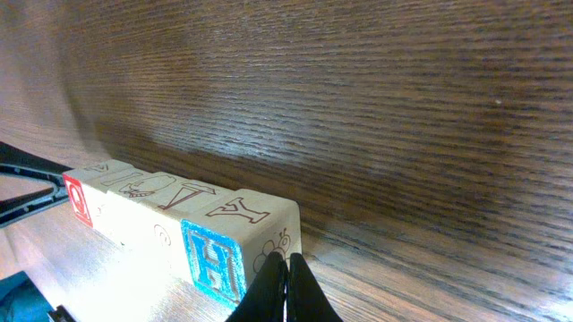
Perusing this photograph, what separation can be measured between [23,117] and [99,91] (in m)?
0.204

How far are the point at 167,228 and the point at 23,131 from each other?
0.327 metres

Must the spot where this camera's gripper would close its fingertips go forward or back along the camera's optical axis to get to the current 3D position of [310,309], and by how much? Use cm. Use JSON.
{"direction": "back", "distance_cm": 3.6}

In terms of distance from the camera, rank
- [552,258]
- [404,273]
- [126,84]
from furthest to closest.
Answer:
[126,84] > [404,273] > [552,258]

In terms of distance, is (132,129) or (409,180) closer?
(409,180)

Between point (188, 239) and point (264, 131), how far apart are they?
0.048m

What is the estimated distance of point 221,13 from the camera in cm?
10.5

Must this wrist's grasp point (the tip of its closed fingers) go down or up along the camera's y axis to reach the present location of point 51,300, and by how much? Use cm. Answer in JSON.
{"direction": "down", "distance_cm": 24.3}

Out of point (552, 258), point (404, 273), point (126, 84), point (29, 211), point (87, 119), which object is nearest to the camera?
point (552, 258)

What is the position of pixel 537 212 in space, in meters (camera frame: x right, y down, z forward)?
(0.058, 0.012, 0.066)

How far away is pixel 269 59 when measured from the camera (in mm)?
98

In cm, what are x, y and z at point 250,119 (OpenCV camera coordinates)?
(-1.3, -1.5, 11.1)

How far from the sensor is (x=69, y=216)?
12.18 inches

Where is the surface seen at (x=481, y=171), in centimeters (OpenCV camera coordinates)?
(4.8, 0.3, 7.0)

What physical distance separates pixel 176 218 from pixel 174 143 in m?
0.051

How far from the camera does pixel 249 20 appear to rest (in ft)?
0.322

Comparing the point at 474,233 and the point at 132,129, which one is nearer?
the point at 474,233

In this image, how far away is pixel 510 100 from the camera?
0.063 meters

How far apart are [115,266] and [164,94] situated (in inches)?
7.95

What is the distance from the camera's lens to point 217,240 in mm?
95

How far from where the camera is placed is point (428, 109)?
73 millimetres

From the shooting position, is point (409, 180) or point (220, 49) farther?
point (220, 49)

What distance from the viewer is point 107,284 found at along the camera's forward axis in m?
0.296

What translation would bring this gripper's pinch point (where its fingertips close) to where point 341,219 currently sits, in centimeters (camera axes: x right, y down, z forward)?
(2.0, -1.5, 0.4)

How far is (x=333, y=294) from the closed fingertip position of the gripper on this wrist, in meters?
0.030

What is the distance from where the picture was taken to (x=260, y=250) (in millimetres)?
96

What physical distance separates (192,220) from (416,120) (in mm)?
80
